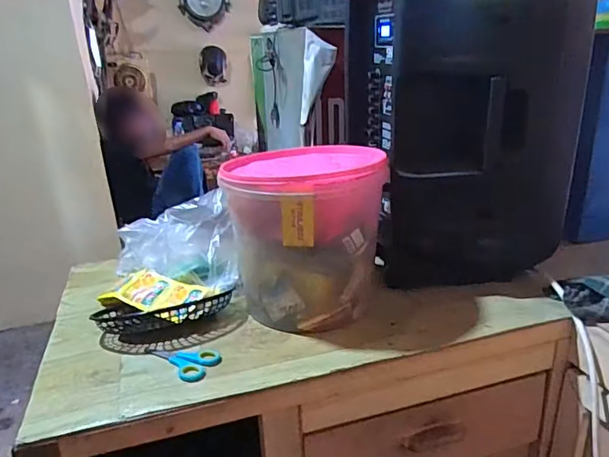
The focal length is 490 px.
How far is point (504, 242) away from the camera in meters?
0.842

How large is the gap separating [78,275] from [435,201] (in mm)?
722

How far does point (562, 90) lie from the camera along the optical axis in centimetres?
74.4

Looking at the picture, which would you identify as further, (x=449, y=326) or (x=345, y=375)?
(x=449, y=326)

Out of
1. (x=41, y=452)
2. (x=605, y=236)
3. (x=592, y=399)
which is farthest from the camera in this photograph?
(x=605, y=236)

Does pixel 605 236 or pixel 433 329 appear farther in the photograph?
pixel 605 236

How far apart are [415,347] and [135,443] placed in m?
0.391

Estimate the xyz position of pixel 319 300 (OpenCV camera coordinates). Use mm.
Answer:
(22, 108, 736)

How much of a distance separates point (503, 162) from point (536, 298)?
23.2 centimetres

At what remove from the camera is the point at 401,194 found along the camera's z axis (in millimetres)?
812

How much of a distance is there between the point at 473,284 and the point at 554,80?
0.359 metres

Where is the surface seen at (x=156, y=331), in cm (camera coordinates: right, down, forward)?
(-23.0, 15.9, 76.3)

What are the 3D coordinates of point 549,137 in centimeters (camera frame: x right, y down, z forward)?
(38.2, -14.2, 76.6)

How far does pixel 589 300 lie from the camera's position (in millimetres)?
763

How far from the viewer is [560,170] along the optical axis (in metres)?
0.789

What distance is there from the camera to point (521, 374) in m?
0.780

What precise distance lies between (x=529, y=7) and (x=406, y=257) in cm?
41.2

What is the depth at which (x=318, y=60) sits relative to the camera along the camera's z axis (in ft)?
4.162

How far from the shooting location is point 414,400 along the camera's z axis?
2.367 ft

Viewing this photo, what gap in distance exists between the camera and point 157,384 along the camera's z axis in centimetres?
65.2

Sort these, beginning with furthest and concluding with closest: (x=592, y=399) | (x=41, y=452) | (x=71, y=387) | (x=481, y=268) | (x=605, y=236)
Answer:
(x=605, y=236)
(x=481, y=268)
(x=592, y=399)
(x=71, y=387)
(x=41, y=452)

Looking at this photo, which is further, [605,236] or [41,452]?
[605,236]

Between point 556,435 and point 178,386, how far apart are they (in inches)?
24.63
